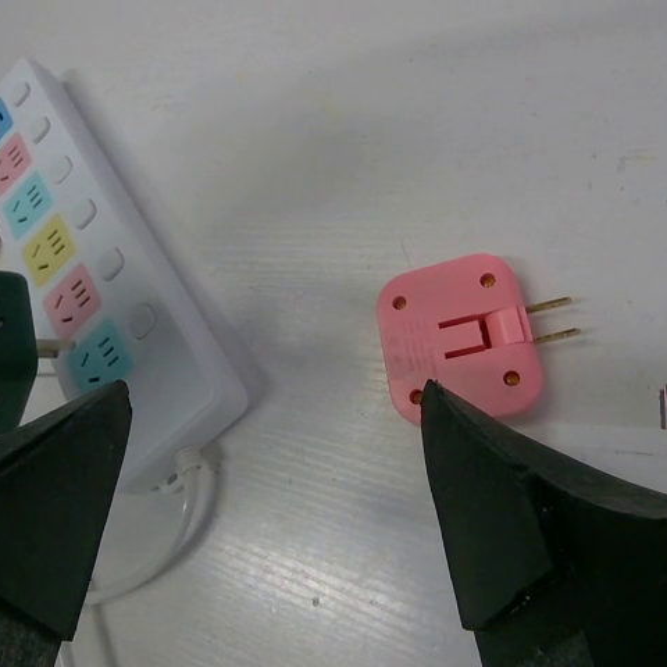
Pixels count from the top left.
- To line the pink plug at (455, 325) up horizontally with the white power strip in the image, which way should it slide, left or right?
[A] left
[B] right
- [A] left
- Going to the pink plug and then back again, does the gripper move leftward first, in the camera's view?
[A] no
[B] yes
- [A] no
